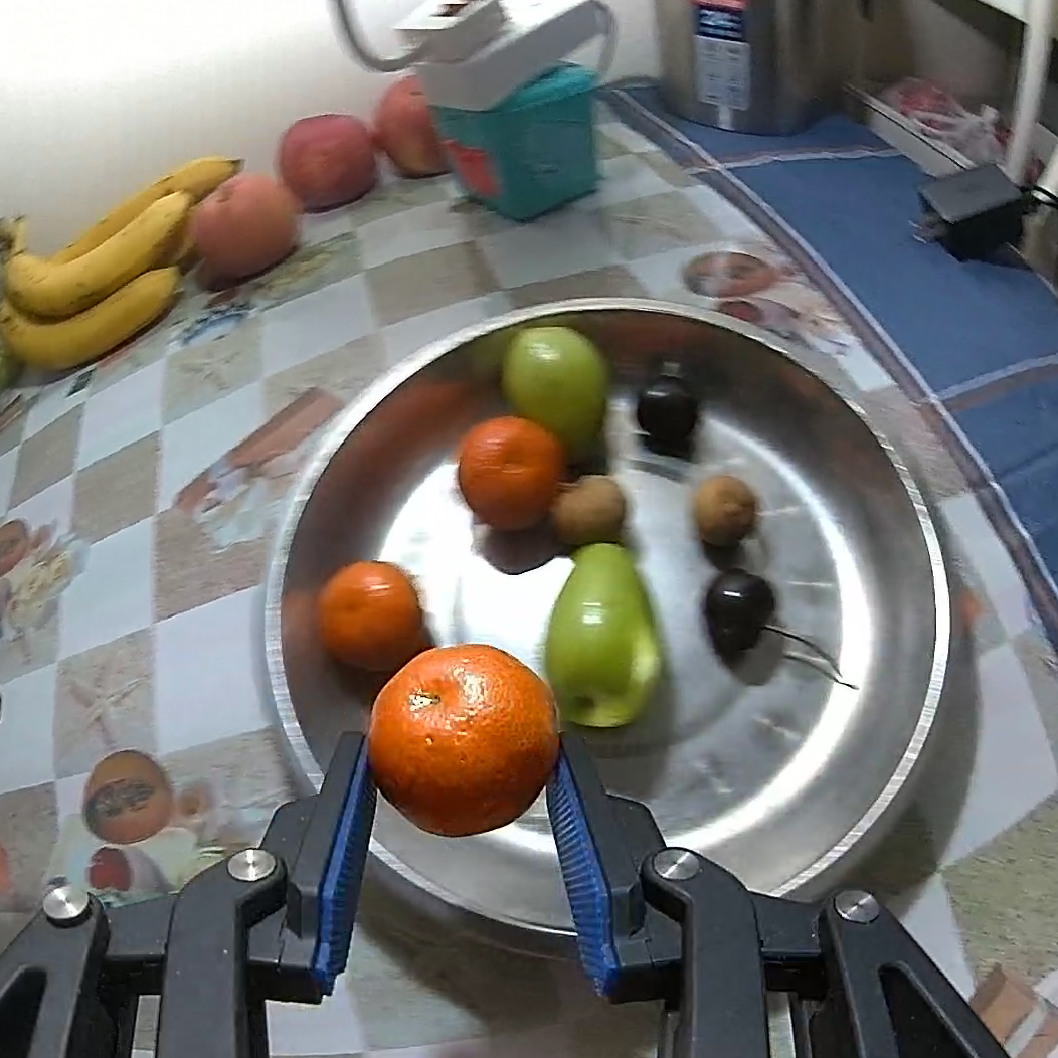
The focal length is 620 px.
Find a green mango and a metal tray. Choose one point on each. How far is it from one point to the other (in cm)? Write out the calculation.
Green mango: pixel (605, 661), depth ≈ 16.7 cm
Metal tray: pixel (772, 769), depth ≈ 17.2 cm
Gap in the image plane ≈ 7.0 cm
Depth gap = 17.2 - 16.7 = 0.5 cm
Total distance = √(gap in the image plane² + depth gap²) = √(7.0² + 0.5²) = 7.0 cm
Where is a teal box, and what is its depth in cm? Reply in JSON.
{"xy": [527, 152], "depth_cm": 27.1}
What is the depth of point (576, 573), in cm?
18.4
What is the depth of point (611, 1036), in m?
0.149
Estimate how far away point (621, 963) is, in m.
0.065
